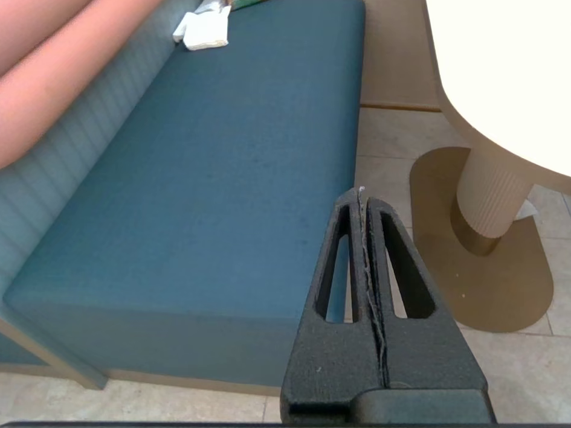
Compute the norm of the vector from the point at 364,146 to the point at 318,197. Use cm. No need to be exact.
~90 cm
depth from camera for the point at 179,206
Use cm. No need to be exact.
73 cm.
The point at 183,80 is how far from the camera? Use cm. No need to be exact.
I'd say 103 cm.
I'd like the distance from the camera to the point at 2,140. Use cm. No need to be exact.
Roughly 58 cm.
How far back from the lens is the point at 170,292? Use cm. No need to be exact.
62 cm, roughly.
